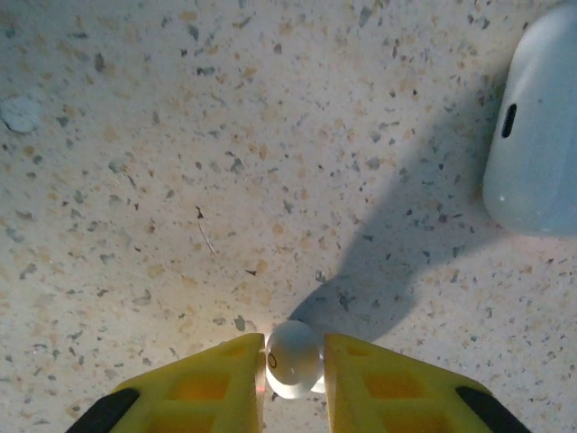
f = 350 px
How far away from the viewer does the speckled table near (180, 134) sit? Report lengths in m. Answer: 0.083 m.
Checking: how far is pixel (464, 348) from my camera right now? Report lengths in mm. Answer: 122 mm.
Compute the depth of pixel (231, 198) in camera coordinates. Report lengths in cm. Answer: 9.0 cm.
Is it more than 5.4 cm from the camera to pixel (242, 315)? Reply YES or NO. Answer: YES.
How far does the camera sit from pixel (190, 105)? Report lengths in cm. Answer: 8.1 cm.
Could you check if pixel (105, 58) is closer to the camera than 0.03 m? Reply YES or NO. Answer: NO.
